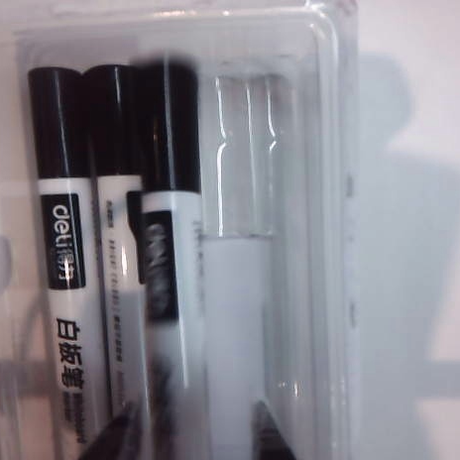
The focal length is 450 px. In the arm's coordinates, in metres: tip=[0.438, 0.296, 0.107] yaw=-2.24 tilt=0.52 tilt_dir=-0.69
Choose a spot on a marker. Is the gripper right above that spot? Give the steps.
Marker: at (56, 86)
Going straight down, the gripper lands at: (206, 367)
Gap right in the image ≈ -0.042 m
Gap up in the image ≈ 0.076 m
Image right, in the arm's axes = (cos(yaw), sin(yaw)) = (cos(-2.24), sin(-2.24)) = (-0.620, -0.784)
Image up, in the arm's axes = (-sin(yaw), cos(yaw)) = (0.784, -0.620)
Move = gap right × image right + gap up × image up = -0.042 × (-0.620, -0.784) + 0.076 × (0.784, -0.620) = (0.086, -0.014) m
Target = tip + move = (0.438, 0.296) + (0.086, -0.014) = (0.524, 0.282) m
Length of the move = √(0.086² + (-0.014)²) = 0.087 m
Lined up (within 0.02 m)? 0.087 ≥ 0.02, so no
